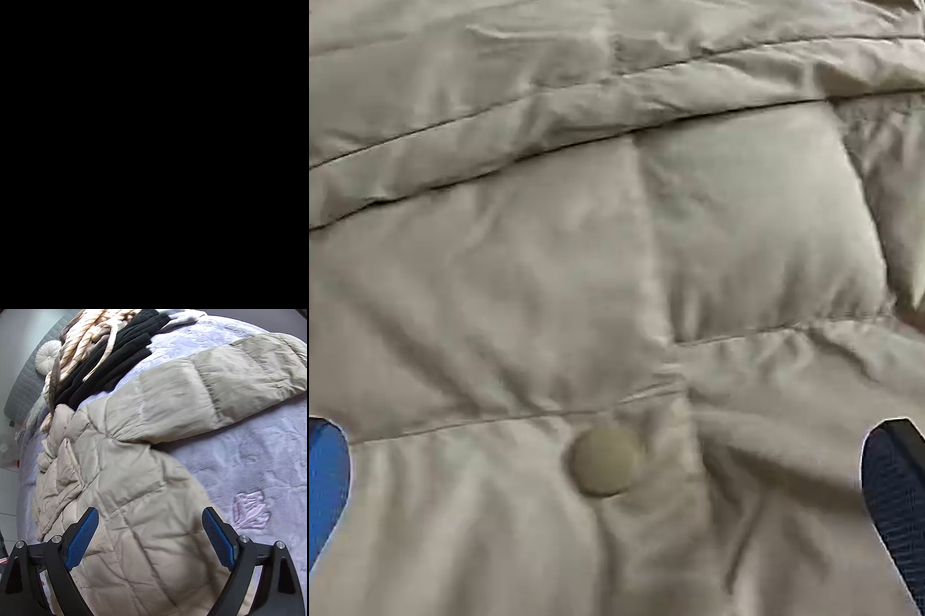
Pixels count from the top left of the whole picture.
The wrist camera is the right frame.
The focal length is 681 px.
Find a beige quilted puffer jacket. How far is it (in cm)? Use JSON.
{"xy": [597, 98], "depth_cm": 15.9}
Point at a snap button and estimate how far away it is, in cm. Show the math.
Pixel: (607, 460)
Endpoints: (571, 478), (641, 442)
Span in the image = √((641 - 571)² + (478 - 442)²) = 79 px
Actual span ≈ 1.7 cm
Distance = focal length × actual span / span in the image = 681 × 1.7 / 79 = 14.7 cm
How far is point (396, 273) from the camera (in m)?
0.150
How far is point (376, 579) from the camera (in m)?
0.125
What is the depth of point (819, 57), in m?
0.166
